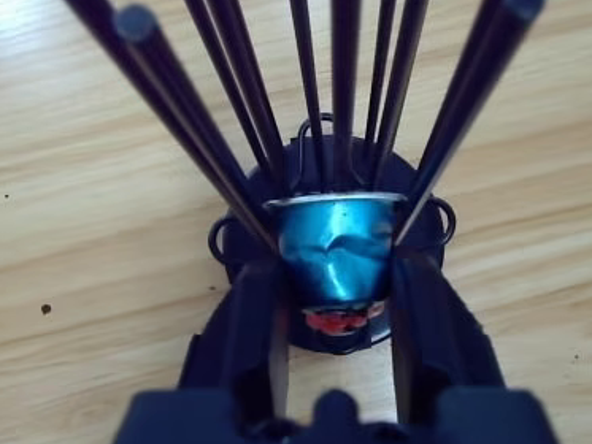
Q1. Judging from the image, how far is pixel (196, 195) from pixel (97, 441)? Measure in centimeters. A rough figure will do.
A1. 13 cm

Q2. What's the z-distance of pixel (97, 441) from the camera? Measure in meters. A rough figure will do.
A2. 0.22 m

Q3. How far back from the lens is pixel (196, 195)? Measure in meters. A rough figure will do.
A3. 0.25 m

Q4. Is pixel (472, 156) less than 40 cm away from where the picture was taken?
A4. yes

